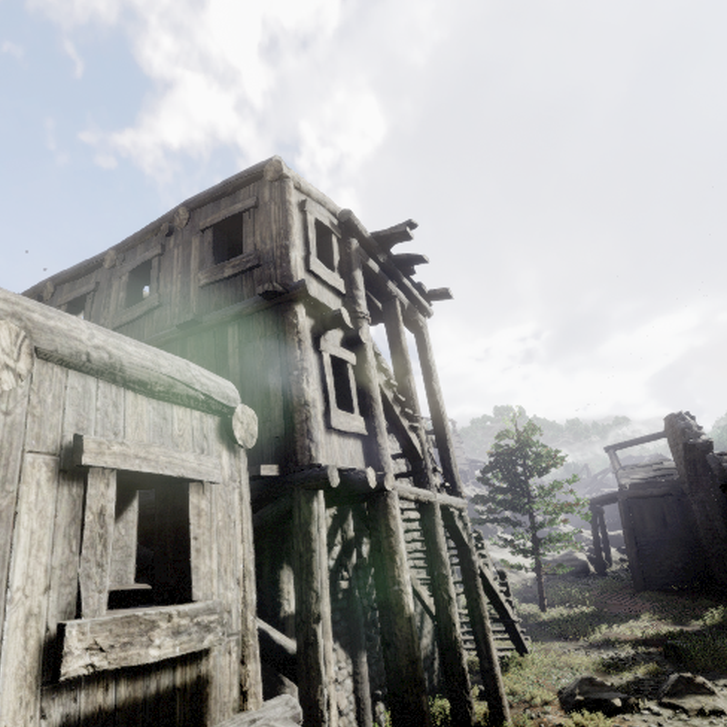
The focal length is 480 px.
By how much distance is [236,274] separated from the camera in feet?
26.5

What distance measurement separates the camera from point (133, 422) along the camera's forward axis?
3.54m

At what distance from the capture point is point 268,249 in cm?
792

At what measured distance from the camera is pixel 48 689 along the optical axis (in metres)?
2.53

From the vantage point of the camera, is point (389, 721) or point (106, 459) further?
point (389, 721)

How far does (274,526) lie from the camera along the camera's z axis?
20.7 feet

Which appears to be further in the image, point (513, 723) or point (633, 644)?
point (633, 644)

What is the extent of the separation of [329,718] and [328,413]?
3.76 metres

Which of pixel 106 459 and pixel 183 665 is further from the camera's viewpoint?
pixel 183 665

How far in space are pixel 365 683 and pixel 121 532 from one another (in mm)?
7139

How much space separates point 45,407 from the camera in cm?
294

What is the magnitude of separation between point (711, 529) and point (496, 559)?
1242 cm

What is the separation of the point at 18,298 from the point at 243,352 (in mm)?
4518

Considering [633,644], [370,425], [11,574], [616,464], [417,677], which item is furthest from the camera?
[616,464]

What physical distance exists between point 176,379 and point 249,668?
249cm

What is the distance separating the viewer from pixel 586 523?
54.4 m

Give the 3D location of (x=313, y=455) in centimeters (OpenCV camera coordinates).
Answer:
(-70, 124, 644)

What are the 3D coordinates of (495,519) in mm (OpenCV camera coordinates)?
(5993, 7175, 22274)

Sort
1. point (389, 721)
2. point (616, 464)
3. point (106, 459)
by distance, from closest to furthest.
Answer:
point (106, 459), point (389, 721), point (616, 464)

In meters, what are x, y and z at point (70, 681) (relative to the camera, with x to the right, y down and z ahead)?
(-1.70, 1.84, 2.65)

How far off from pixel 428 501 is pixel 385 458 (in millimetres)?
2115

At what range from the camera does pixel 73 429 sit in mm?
3073

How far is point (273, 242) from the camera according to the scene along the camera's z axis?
792 centimetres
